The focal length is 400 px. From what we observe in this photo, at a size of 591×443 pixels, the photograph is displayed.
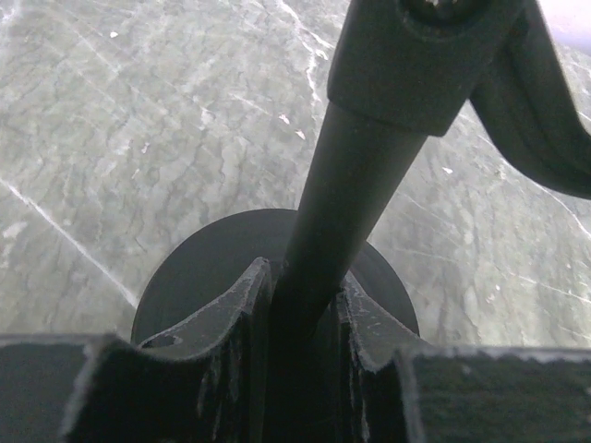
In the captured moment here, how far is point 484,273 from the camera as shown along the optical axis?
0.668 ft

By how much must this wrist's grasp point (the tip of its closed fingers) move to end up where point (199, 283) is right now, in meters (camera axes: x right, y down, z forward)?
(-0.043, 0.007, 0.016)

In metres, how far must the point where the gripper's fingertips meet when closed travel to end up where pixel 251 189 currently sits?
0.07

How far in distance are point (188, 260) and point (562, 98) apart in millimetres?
145

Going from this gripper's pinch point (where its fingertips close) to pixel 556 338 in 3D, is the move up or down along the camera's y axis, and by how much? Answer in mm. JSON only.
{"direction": "down", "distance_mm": 40}

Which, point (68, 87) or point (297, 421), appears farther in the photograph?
point (68, 87)

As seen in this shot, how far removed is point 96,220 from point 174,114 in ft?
0.25

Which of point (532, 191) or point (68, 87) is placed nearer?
point (68, 87)

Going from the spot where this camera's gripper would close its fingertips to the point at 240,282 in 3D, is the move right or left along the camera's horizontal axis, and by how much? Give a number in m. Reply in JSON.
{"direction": "left", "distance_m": 0.020}

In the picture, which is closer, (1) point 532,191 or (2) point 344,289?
(2) point 344,289

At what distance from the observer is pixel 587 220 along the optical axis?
244 mm

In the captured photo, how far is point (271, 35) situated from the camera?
0.28 metres

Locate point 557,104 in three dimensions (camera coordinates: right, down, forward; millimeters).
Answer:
(41, -18, 60)

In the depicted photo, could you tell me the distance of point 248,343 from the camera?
0.09 metres

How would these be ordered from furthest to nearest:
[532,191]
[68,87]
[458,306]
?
[532,191] > [68,87] > [458,306]

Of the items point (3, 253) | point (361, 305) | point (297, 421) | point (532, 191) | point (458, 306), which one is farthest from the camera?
point (532, 191)

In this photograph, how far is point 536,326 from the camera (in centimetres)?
19.2

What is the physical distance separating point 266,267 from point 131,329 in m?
0.06

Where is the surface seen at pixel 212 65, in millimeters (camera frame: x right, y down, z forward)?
(-51, -97, 252)

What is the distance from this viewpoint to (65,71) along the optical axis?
0.22 metres

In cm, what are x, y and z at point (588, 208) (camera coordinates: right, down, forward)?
(19.6, -0.9, 25.2)

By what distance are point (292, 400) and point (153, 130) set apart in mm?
151

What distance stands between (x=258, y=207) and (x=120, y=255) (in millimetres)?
65

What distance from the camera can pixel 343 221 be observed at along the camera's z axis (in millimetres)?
84

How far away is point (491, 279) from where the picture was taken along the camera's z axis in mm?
203

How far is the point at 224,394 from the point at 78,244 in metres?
0.13

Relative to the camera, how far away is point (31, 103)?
0.676 feet
